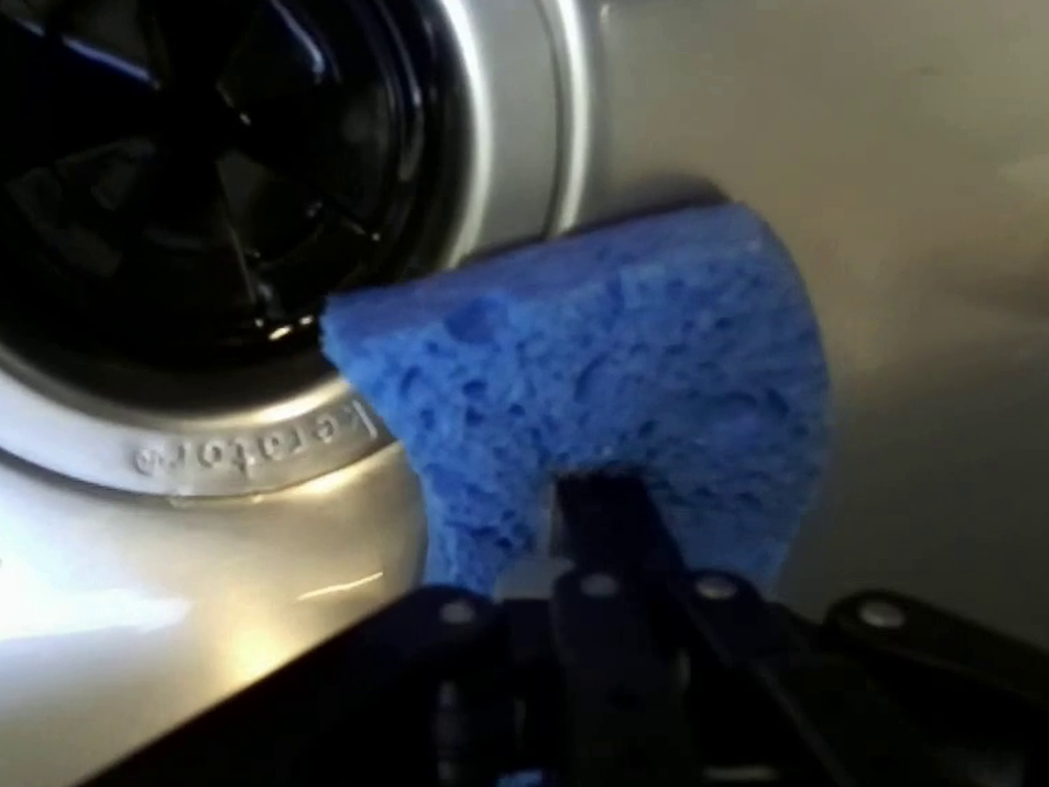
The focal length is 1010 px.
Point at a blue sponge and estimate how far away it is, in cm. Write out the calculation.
Position in the image: (608, 353)
Edges: (419, 475), (826, 371)
Apparent size = √((826 − 419)² + (475 − 371)²) = 420 px
Real size ≈ 6.4 cm
Depth = focal length × real size ÷ apparent size = 1010 × 6.4 ÷ 420 = 15.4 cm
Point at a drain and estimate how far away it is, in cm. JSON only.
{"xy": [164, 103], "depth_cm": 17.5}
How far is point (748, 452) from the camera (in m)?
0.160
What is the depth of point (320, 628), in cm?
18.4
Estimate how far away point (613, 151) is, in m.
0.155
